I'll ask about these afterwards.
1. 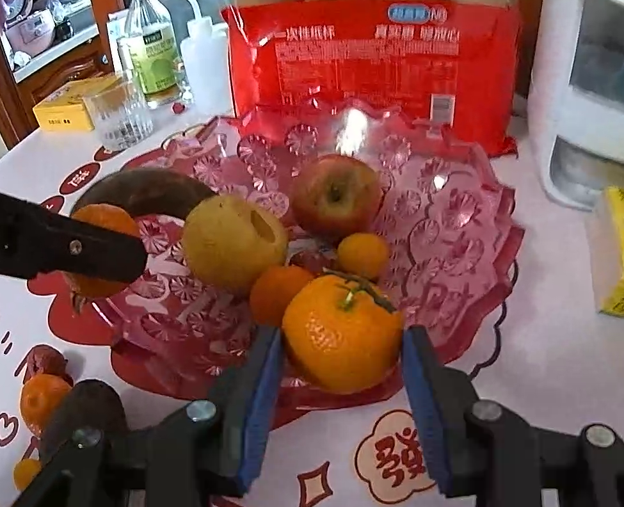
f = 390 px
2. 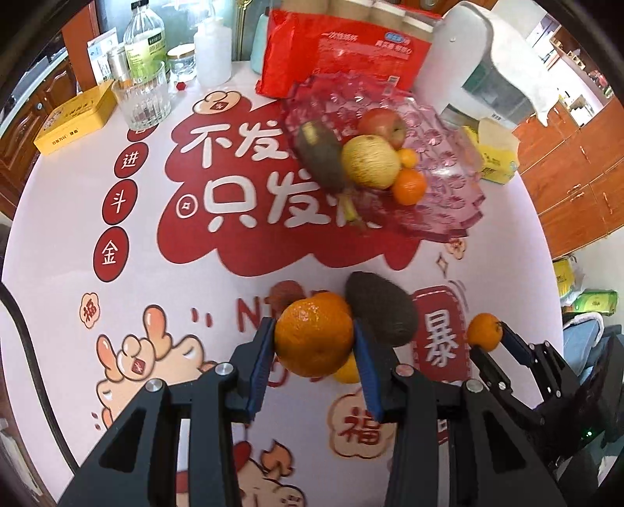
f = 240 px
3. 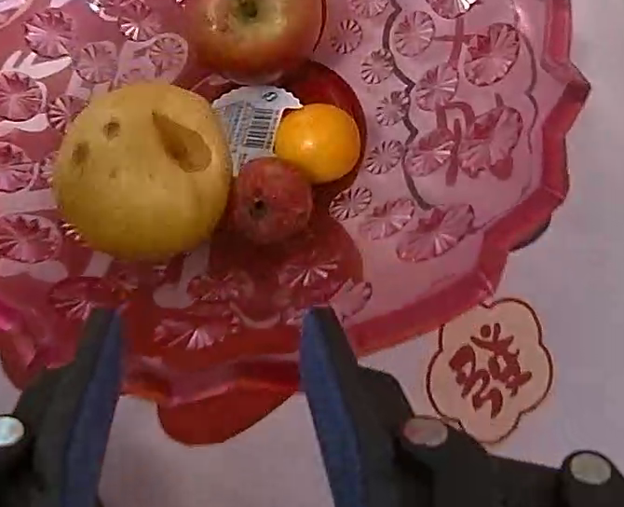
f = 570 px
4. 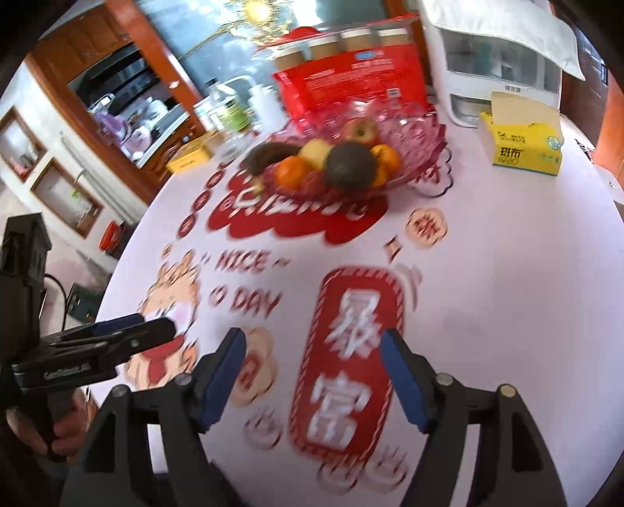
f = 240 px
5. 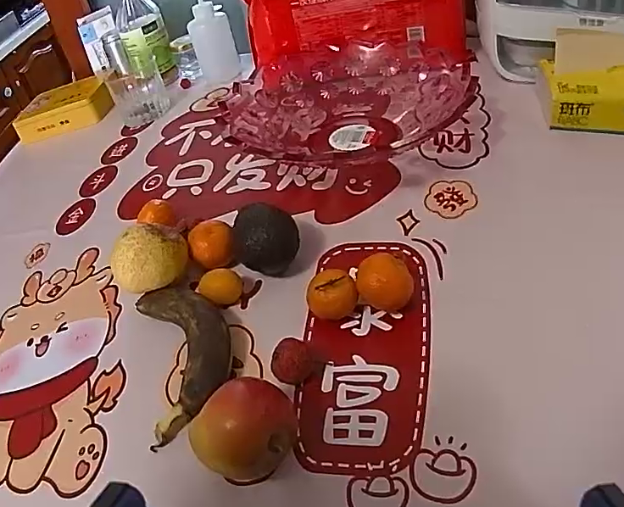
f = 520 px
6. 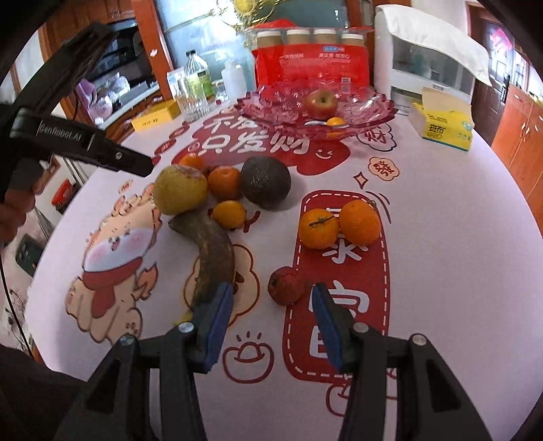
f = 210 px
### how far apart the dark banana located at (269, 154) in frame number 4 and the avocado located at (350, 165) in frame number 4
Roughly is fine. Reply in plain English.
roughly 14 cm

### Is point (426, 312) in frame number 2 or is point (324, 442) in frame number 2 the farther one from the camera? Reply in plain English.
It would be point (426, 312) in frame number 2.

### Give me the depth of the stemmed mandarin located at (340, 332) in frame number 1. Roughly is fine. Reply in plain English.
I'd say 11 cm.

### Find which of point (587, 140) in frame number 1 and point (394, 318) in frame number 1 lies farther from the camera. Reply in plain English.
Looks like point (587, 140) in frame number 1.

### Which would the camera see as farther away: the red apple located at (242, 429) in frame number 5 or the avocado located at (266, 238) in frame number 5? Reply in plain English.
The avocado is the more distant one.

